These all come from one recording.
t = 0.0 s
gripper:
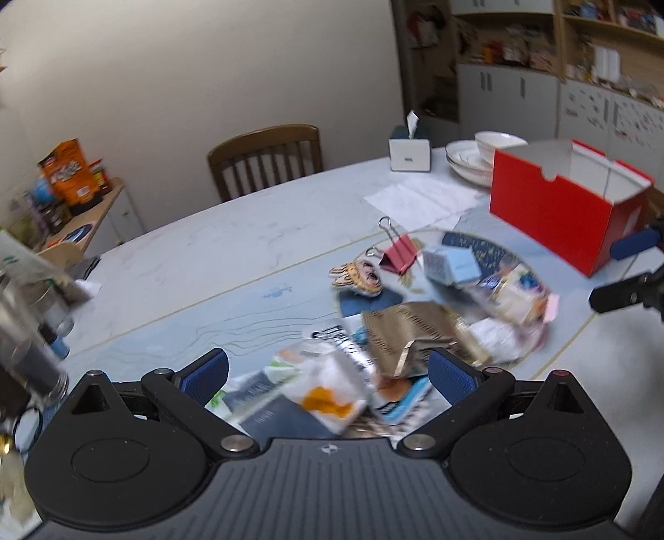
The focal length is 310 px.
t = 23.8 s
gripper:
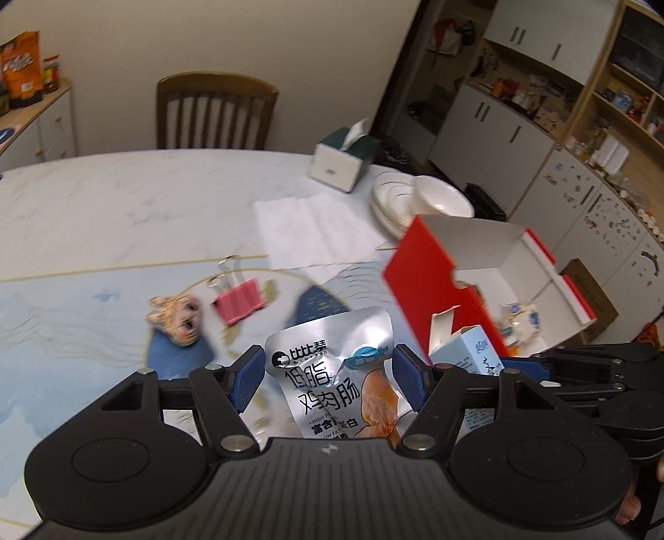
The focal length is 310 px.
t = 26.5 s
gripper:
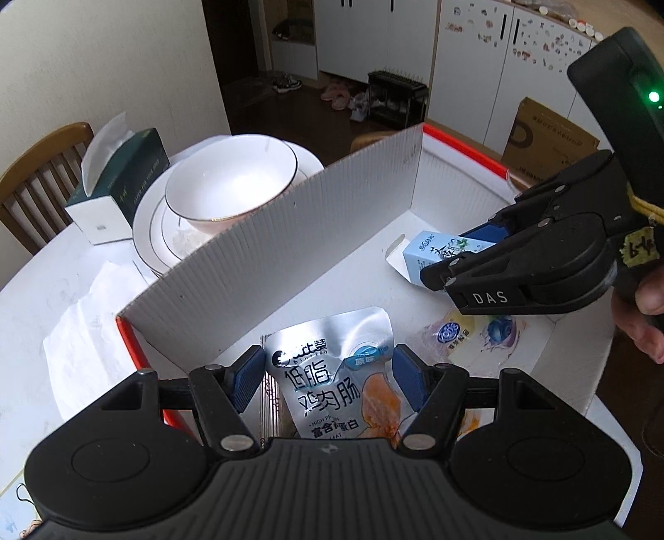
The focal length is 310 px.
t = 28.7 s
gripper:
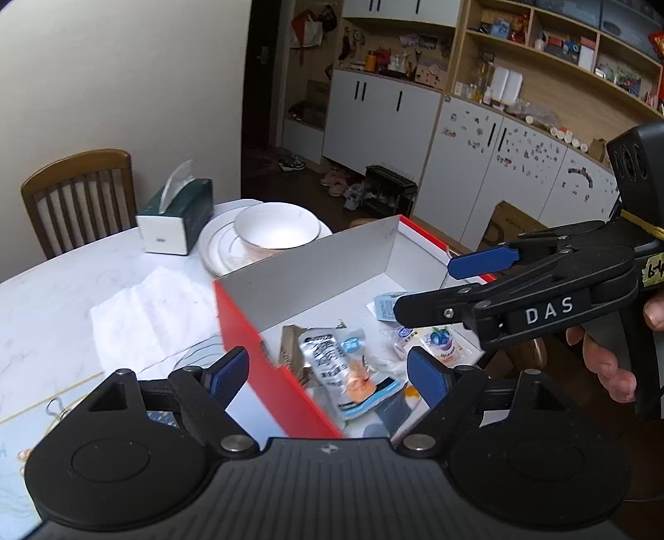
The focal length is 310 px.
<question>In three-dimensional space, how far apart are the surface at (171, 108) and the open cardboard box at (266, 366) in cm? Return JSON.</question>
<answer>{"estimate_cm": 112.2}</answer>
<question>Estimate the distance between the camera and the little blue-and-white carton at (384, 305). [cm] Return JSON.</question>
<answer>{"estimate_cm": 40.2}</answer>
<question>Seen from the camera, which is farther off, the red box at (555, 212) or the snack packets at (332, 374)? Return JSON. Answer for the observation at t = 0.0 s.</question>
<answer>{"estimate": "red box"}</answer>
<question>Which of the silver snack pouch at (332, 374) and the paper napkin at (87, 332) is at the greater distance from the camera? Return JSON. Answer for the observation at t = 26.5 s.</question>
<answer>{"estimate": "paper napkin"}</answer>
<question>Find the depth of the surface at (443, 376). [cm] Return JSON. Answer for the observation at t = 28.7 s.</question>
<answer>{"estimate_cm": 10.3}</answer>
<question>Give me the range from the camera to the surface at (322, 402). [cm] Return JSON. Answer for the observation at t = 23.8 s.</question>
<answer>{"estimate_cm": 14.8}</answer>
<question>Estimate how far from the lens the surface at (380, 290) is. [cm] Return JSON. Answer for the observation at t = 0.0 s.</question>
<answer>{"estimate_cm": 34.1}</answer>
